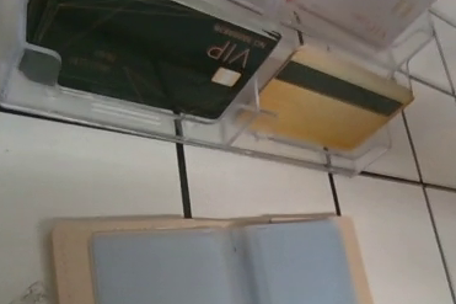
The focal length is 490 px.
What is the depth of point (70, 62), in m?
0.178
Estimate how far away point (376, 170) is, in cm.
32.2
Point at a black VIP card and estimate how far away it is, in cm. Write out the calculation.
Position in the image: (137, 44)
Opposite edges: (28, 1), (244, 86)
Apparent size = √((244 − 28)² + (86 − 1)²) = 232 px
Actual size ≈ 9.0 cm
Depth = focal length × actual size / apparent size = 490 × 9.0 / 232 = 19.0 cm
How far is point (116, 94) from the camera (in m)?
0.198
